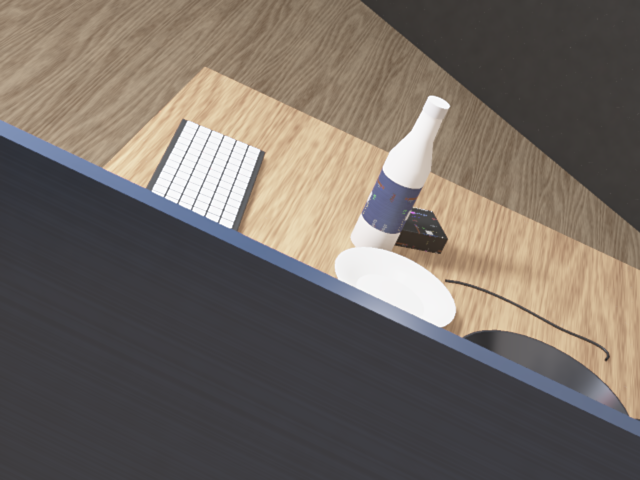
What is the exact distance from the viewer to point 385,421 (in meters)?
0.94

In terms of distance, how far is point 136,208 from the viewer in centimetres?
90.4

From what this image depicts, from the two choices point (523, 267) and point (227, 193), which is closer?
point (227, 193)

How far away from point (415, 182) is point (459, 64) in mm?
3047

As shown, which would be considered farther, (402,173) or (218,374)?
(402,173)

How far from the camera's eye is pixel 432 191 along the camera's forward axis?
195.2 centimetres

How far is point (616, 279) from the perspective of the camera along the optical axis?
1.94m

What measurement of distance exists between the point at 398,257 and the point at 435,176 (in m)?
0.35

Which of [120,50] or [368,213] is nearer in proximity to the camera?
[368,213]

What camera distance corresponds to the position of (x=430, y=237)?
1764 millimetres

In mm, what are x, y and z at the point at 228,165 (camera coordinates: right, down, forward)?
(-127, -103, 1732)

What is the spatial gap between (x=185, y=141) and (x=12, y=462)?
0.78 metres

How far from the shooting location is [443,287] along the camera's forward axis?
1.67 m

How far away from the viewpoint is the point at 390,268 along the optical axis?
5.503 ft

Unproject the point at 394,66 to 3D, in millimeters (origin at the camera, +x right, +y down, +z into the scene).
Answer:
(269, -626, 4515)

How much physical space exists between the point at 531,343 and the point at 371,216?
0.28 m

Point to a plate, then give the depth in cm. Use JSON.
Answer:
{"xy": [397, 283], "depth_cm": 166.4}

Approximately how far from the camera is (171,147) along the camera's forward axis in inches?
67.67
